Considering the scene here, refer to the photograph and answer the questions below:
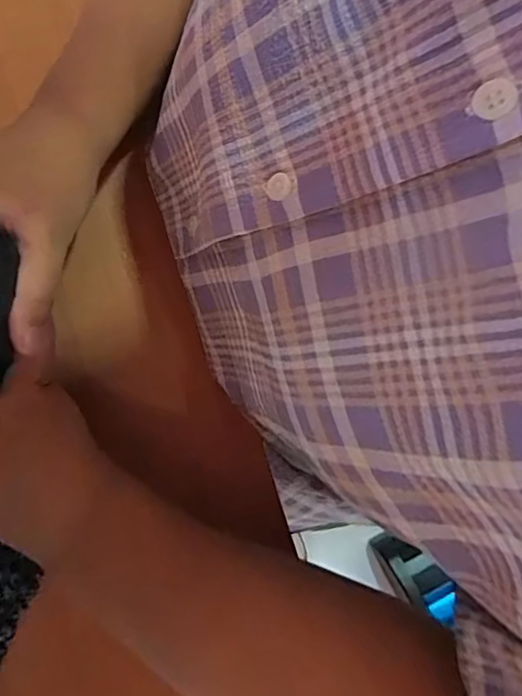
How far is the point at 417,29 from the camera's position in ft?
0.524

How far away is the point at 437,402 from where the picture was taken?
0.631ft

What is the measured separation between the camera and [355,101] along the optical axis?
184mm

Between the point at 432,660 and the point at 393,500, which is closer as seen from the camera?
the point at 393,500

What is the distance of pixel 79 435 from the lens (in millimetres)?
262

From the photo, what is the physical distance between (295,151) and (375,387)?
90 mm

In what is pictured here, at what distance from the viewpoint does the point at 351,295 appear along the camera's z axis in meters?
0.206

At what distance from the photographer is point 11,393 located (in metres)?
0.257

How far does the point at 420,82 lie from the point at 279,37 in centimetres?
5.5

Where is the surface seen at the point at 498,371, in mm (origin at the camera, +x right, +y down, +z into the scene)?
(65, 2, 180)

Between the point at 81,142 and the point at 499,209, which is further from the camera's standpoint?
the point at 81,142

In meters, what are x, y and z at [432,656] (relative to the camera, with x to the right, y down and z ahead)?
(0.067, 0.125, 0.299)

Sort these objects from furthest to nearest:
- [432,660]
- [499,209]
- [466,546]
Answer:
[432,660]
[466,546]
[499,209]

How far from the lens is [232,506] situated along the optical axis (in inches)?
13.72

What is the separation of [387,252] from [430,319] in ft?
0.086

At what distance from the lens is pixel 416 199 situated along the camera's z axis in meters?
0.187

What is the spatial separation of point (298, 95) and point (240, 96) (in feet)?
0.092

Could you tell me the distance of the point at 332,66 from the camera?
18.0 cm

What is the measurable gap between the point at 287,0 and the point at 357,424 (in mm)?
155

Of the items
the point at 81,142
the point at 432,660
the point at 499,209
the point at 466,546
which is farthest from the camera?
the point at 432,660

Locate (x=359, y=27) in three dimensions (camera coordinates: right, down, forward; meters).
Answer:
(0.033, -0.109, 0.169)

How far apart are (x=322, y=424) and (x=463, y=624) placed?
101 millimetres

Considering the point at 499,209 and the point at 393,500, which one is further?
the point at 393,500
